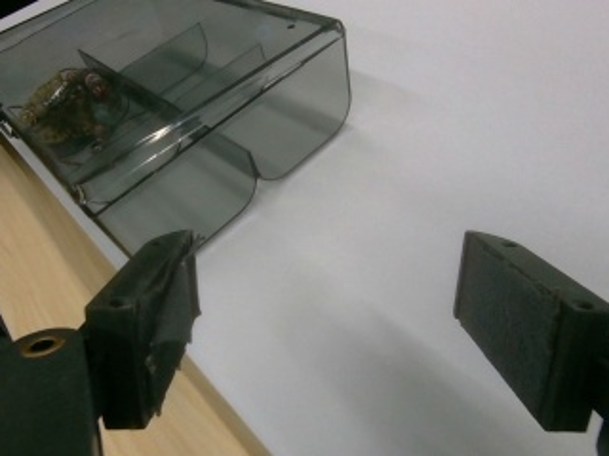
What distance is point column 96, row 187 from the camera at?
130 mm
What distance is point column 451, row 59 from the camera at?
216 mm
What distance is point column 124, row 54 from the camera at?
278 mm
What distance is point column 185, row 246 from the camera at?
89 mm
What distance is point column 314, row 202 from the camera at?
176 mm
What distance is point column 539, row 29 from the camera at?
217 mm
